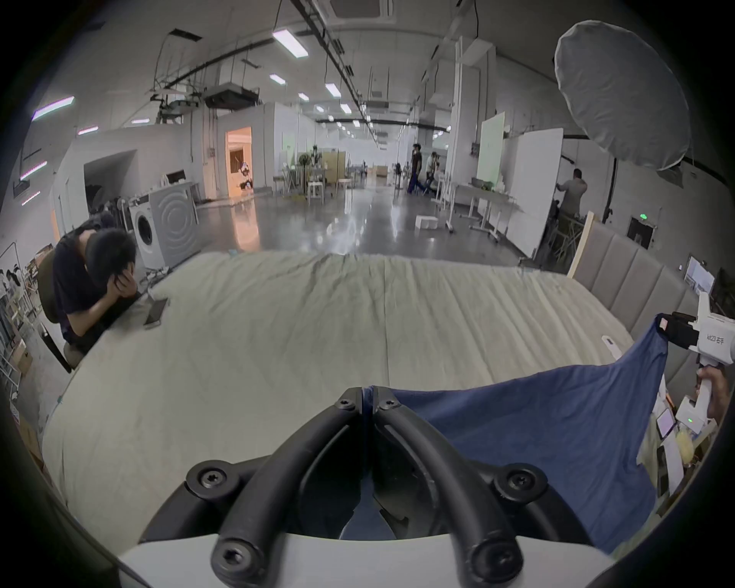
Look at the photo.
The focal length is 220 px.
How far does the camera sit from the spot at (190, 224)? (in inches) Approximately 70.1 in.
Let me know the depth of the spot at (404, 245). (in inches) About 96.4 in.
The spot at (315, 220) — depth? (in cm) That's 323.5 cm.
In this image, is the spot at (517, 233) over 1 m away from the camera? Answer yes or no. Yes
